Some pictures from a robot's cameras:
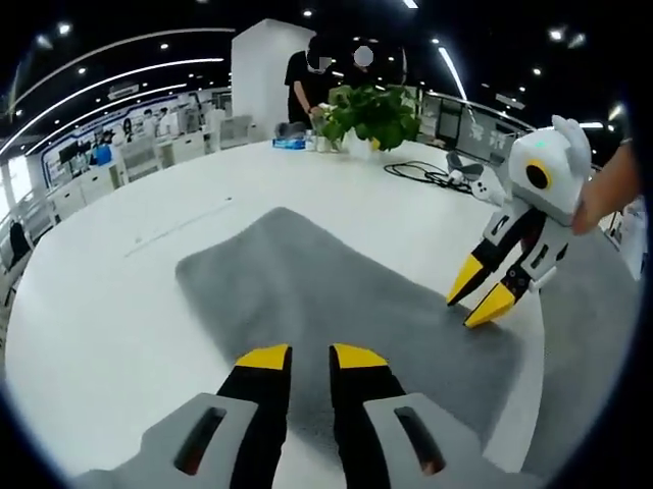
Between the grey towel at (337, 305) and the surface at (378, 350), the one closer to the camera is the surface at (378, 350).
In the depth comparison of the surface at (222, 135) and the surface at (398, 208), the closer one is the surface at (398, 208).
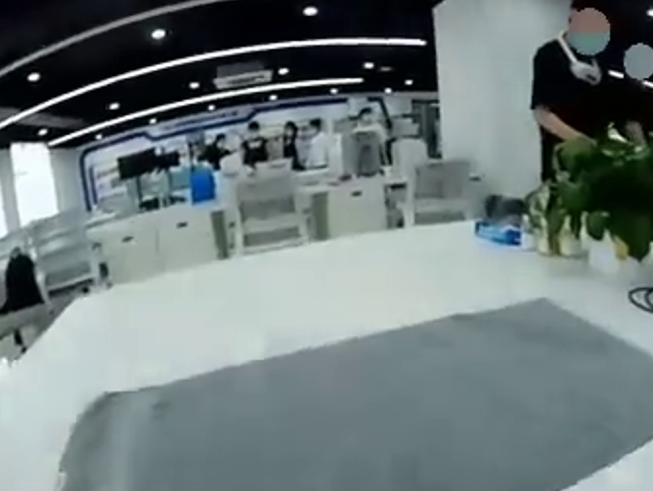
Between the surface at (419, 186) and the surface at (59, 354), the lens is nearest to the surface at (59, 354).
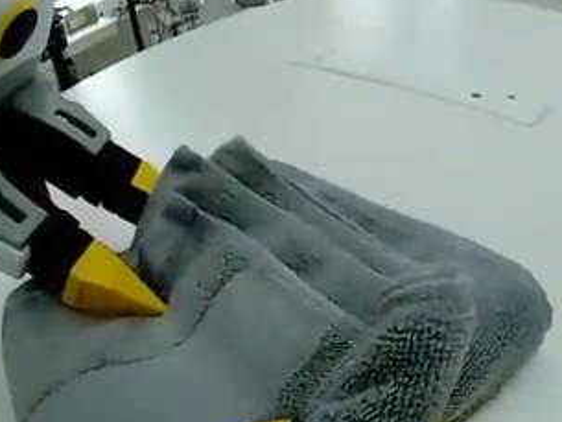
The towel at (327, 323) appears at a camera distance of 12.2 cm.
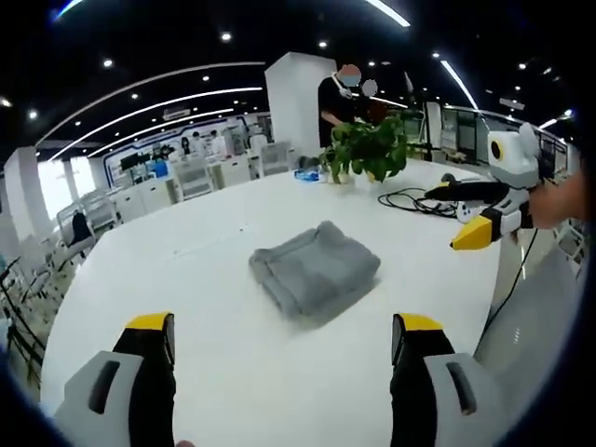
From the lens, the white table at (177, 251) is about 48.3 cm away.
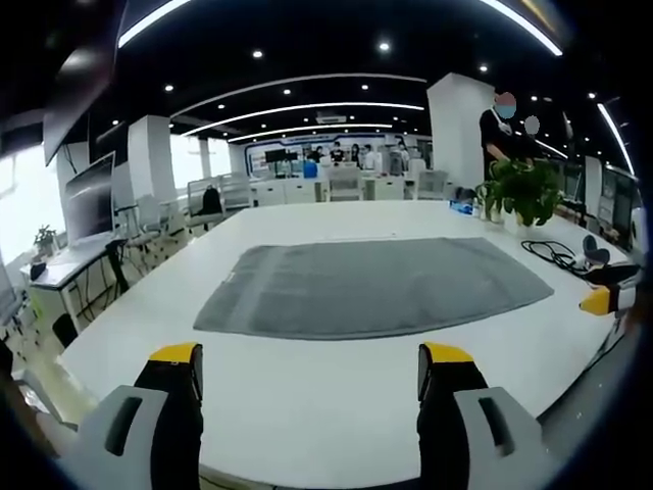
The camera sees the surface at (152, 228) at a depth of 247.7 cm.
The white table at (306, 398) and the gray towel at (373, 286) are 23.2 cm apart.
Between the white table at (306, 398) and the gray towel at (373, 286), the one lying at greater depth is the gray towel.
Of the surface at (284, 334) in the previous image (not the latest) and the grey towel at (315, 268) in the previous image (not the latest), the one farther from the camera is the grey towel at (315, 268) in the previous image (not the latest).
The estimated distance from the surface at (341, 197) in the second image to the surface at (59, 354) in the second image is 234.6 cm.
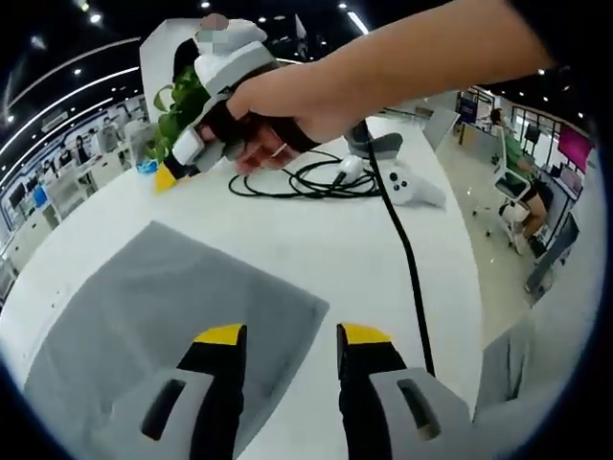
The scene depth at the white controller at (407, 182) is 30.4 cm.
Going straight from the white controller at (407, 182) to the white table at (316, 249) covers 20.2 cm.
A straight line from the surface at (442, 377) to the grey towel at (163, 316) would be 29.0 cm long.
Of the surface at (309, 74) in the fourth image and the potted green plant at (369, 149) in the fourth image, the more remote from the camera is the surface at (309, 74) in the fourth image.
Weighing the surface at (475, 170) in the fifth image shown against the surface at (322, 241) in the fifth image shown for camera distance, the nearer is the surface at (322, 241) in the fifth image shown.
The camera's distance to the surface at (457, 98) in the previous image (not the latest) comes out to 229.6 cm.
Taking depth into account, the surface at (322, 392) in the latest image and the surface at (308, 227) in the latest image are 20.9 cm apart.
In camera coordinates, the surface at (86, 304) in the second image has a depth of 98.9 cm.
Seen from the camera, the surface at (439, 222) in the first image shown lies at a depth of 36.7 cm.
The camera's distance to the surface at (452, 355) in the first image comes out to 15.1 cm.
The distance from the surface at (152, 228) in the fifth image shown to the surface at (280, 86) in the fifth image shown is 374.0 cm.
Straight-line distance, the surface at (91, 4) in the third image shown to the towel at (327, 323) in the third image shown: 330.6 cm.
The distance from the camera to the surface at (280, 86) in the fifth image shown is 366.0 cm.
